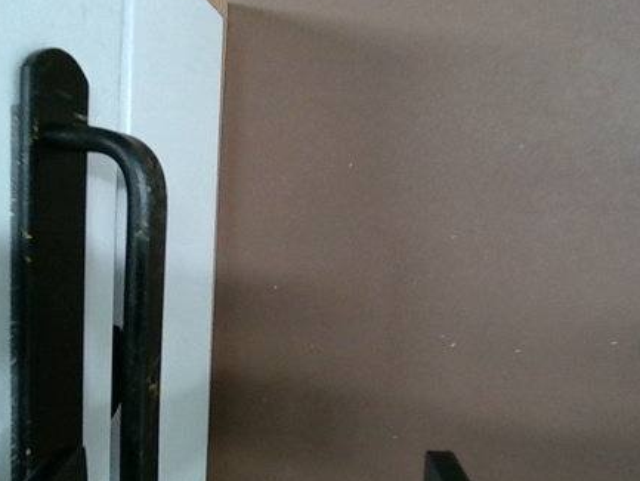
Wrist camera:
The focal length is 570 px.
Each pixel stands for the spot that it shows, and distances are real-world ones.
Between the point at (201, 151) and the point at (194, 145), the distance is 0.013 metres.
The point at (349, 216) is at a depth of 0.304 metres.
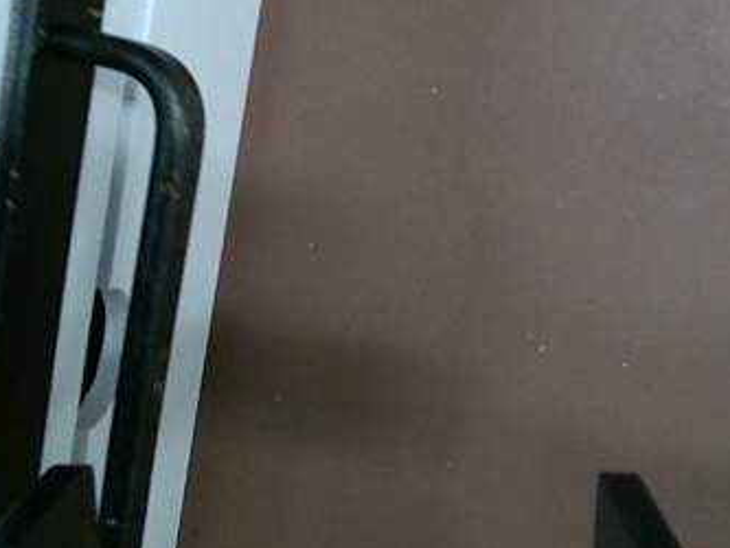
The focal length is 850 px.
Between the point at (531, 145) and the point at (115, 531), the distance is 0.202 metres.
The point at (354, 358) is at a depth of 0.342 metres.
